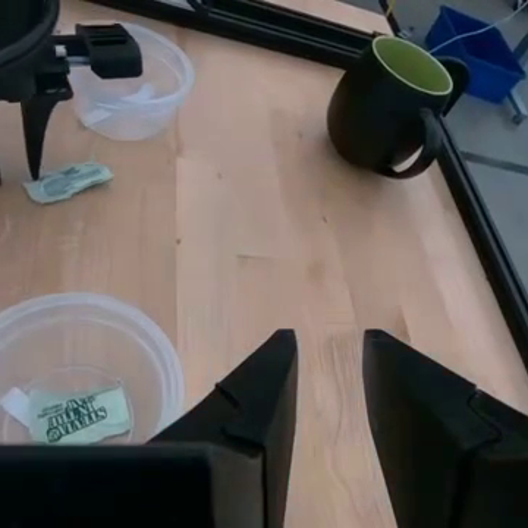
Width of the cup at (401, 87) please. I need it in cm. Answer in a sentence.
The cup at (401, 87) is approximately 10.1 cm in width.
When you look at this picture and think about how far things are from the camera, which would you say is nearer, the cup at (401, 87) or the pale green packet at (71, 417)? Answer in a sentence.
Looking at the cup at (401, 87) and the pale green packet at (71, 417), the camera sits closer to the pale green packet.
